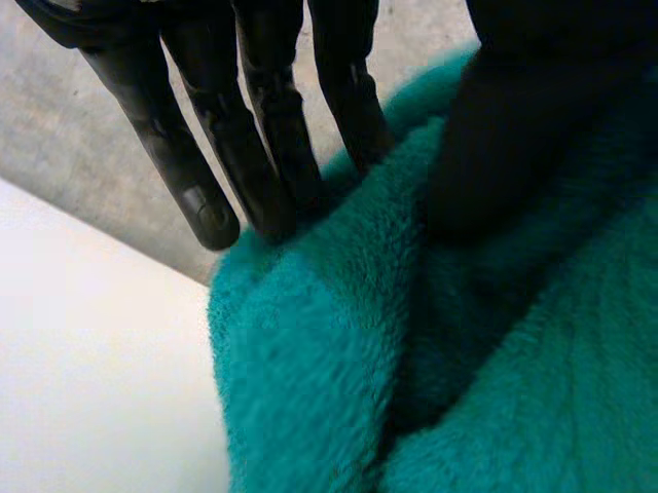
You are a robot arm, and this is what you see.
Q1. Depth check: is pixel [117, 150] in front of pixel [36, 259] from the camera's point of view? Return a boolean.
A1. False

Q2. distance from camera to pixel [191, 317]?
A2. 0.402 m

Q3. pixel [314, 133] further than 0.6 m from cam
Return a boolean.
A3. False

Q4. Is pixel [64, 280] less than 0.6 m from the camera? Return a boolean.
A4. True

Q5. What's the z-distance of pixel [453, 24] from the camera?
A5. 0.434 m

